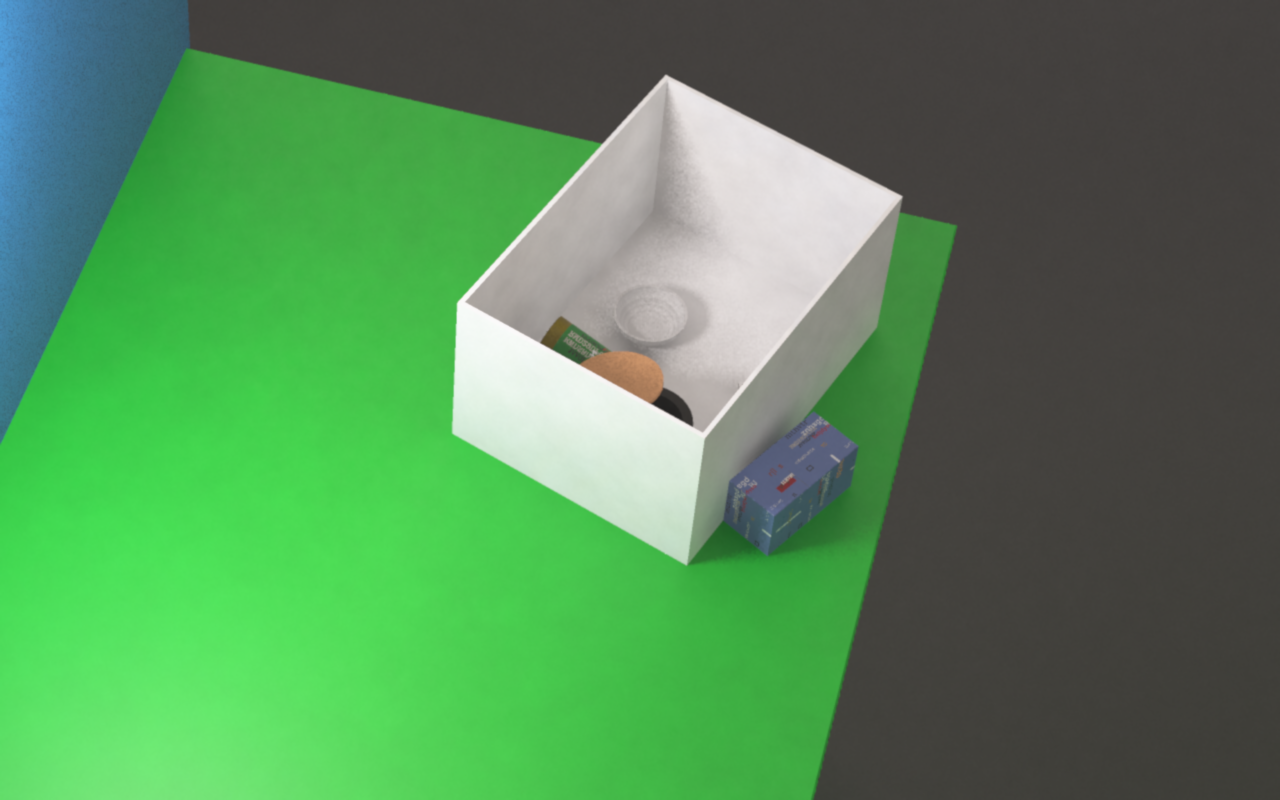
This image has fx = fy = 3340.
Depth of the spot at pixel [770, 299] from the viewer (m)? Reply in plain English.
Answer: The depth is 3.74 metres.
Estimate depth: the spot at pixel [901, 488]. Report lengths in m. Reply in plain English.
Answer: That's 4.43 metres.
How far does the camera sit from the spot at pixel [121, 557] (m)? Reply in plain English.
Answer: The camera is 3.47 metres from the spot at pixel [121, 557].
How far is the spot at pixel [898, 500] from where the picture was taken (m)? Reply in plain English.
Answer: The depth is 4.41 metres.
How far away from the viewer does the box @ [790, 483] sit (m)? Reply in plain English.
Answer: That's 3.50 metres.
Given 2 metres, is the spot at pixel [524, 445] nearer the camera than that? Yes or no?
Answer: No.
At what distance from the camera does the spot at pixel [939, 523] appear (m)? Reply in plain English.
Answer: I'd estimate 4.40 metres.
